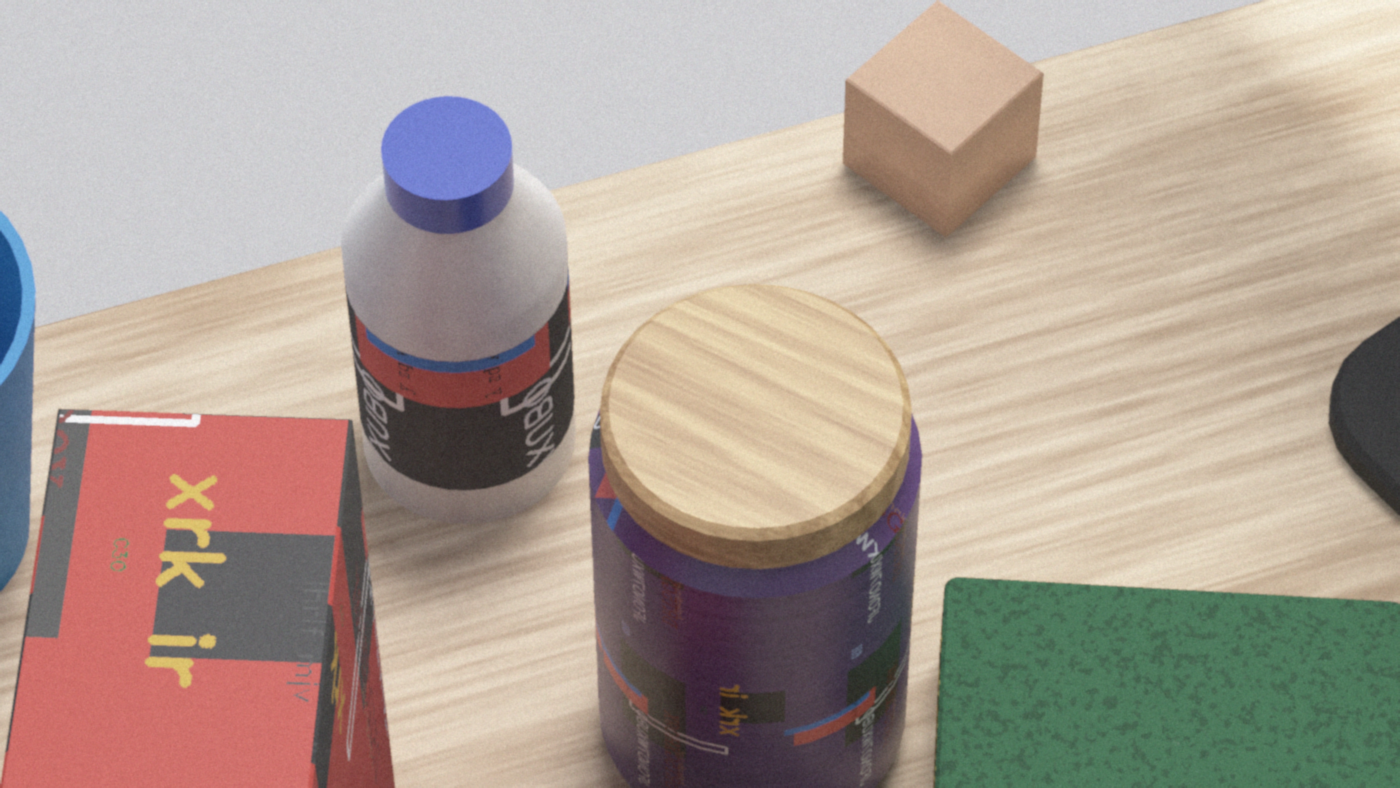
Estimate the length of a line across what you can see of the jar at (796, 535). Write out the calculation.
True span ≈ 7.1 cm
Opposite edges: (591, 535), (916, 535)
Span in pixels = 916 − 591 = 325 px
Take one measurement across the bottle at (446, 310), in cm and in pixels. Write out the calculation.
True span ≈ 5.2 cm
Opposite edges: (349, 319), (569, 299)
Span in pixels = √((569 − 349)² + (319 − 299)²) = 221 px
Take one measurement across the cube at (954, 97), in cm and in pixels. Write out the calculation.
True span ≈ 4.9 cm
Opposite edges: (886, 193), (996, 40)
Span in pixels = √((996 − 886)² + (193 − 40)²) = 188 px
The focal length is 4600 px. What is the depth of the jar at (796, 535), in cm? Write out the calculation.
Depth = focal length × true span / span in pixels = 4600 × 7.1 / 325 = 100.5 cm
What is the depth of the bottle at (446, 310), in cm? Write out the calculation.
Depth = focal length × true span / span in pixels = 4600 × 5.2 / 221 = 108.2 cm
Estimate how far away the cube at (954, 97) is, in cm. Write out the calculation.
Depth = focal length × true span / span in pixels = 4600 × 4.9 / 188 = 119.9 cm
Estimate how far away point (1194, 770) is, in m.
1.05
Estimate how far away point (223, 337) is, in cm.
116.2
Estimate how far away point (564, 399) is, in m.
1.11
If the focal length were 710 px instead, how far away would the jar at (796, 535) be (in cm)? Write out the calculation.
Depth = focal length × true span / span in pixels = 710 × 7.1 / 325 = 15.5 cm
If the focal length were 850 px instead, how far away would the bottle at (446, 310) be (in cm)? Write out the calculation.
Depth = focal length × true span / span in pixels = 850 × 5.2 / 221 = 20.0 cm
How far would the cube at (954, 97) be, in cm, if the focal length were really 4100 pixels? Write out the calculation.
Depth = focal length × true span / span in pixels = 4100 × 4.9 / 188 = 106.9 cm
